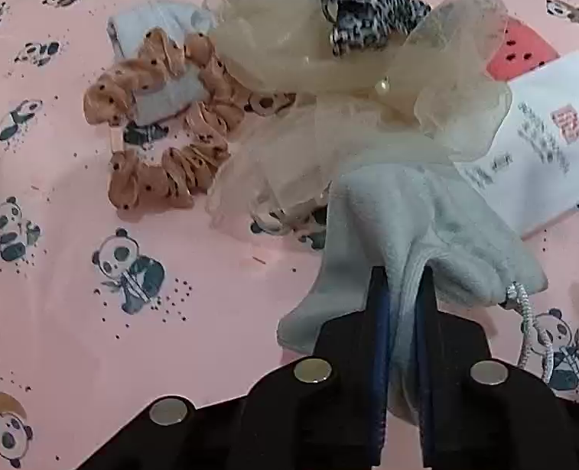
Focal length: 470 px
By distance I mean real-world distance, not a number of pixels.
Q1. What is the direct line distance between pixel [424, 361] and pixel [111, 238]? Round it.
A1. About 0.16 m, straight-line.

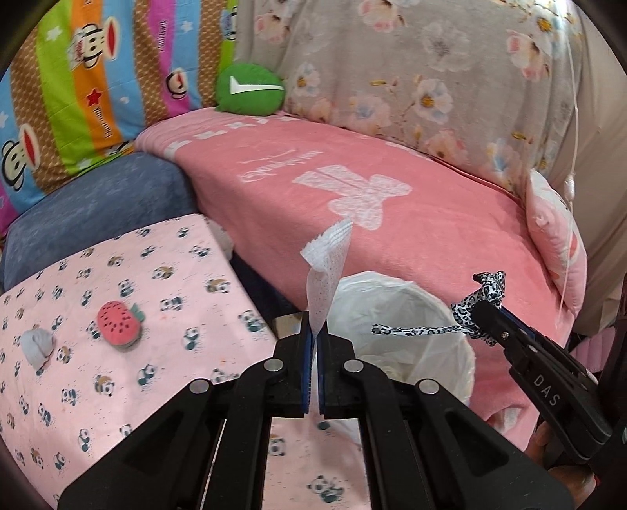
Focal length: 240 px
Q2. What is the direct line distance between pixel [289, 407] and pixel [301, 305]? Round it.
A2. About 0.48 m, straight-line.

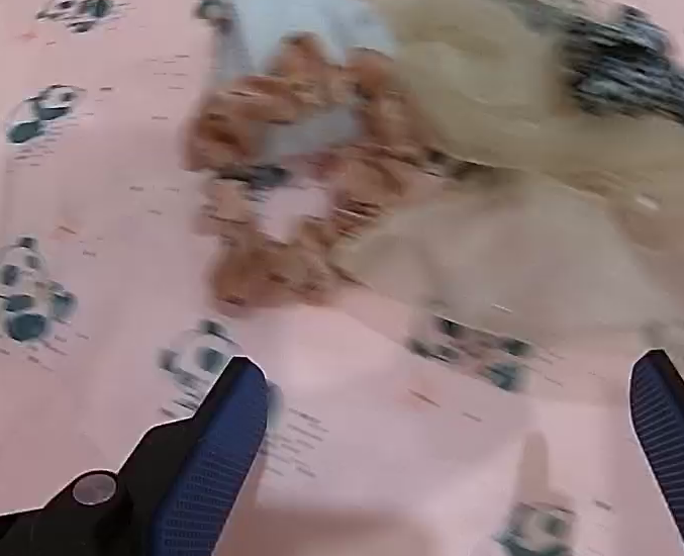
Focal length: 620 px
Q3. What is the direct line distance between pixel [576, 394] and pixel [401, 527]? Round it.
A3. About 0.07 m, straight-line.

